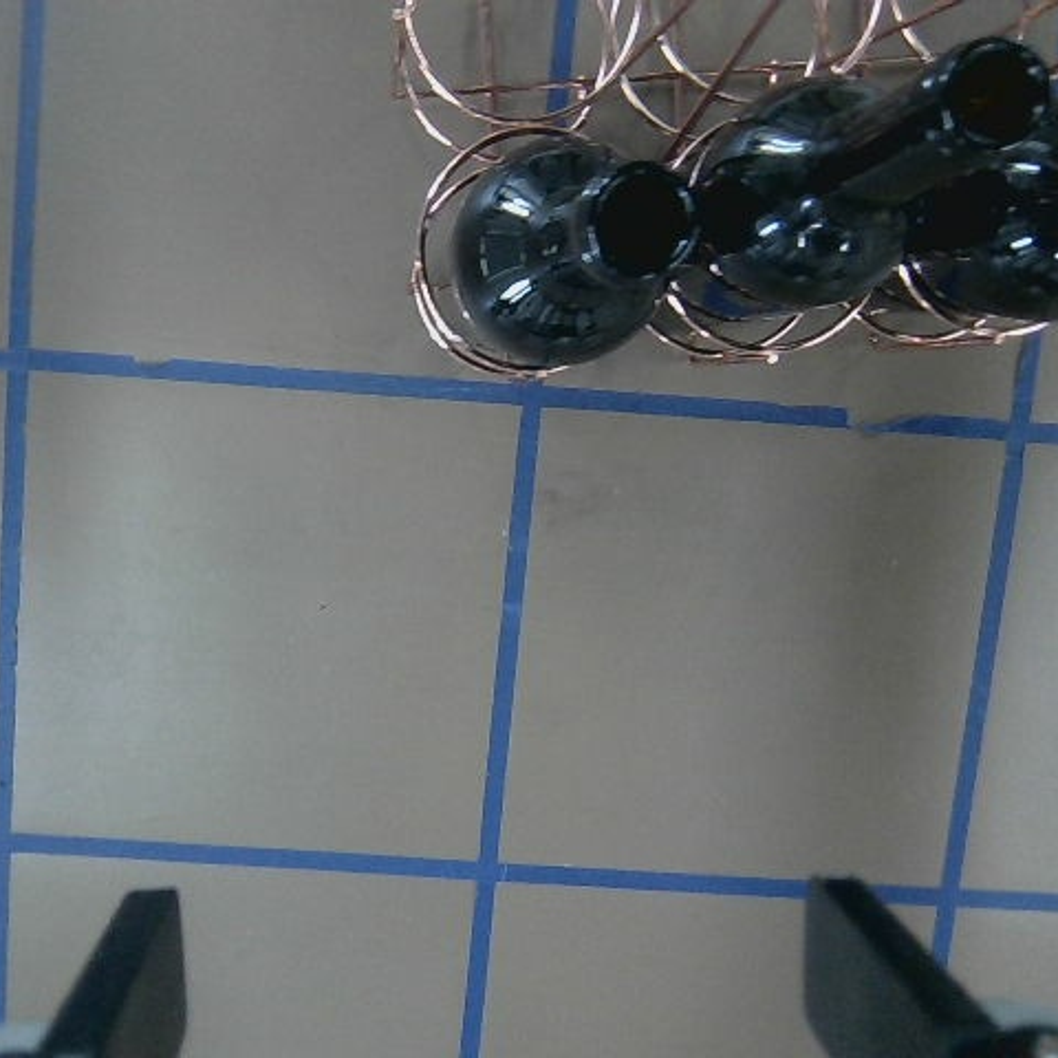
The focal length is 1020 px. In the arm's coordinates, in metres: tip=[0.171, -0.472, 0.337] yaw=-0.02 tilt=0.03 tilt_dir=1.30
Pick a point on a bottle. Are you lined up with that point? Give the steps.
Bottle: at (810, 181)
Spot straight below the gripper: (433, 601)
Gap right in the picture ≈ 0.107 m
Gap up in the picture ≈ 0.149 m
Picture right, in the arm's axes = (cos(yaw), sin(yaw)) = (cos(-0.02), sin(-0.02)) = (1.000, -0.020)
Picture up, in the arm's axes = (-sin(yaw), cos(yaw)) = (0.020, 1.000)
Move = gap right × picture right + gap up × picture up = 0.107 × (1.000, -0.020) + 0.149 × (0.020, 1.000) = (0.110, 0.147) m
Goal = tip + move = (0.171, -0.472) + (0.110, 0.147) = (0.281, -0.325) m
Length of the move = √(0.110² + 0.147²) = 0.184 m
Lined up (within 0.02 m)? 0.184 ≥ 0.02, so no
